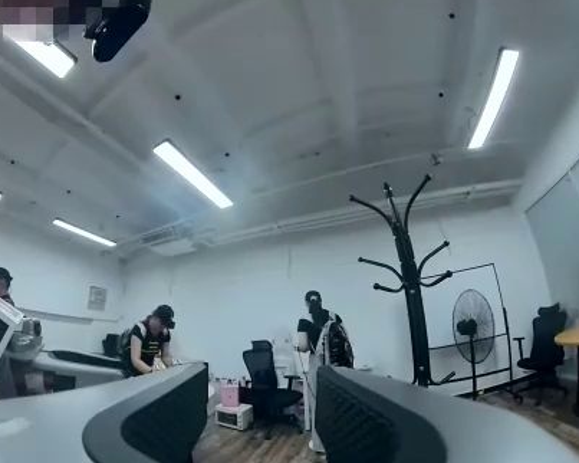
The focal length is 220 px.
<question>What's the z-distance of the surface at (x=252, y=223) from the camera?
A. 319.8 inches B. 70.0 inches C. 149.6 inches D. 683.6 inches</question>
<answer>C</answer>
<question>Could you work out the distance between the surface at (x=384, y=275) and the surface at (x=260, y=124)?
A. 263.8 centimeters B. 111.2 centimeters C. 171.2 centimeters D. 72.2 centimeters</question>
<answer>A</answer>
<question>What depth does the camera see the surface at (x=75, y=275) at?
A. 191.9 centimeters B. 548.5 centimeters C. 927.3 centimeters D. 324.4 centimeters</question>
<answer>D</answer>
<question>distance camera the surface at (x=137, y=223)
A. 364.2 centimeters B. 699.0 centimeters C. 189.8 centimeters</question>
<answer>A</answer>
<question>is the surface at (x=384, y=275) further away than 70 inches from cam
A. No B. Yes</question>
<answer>B</answer>
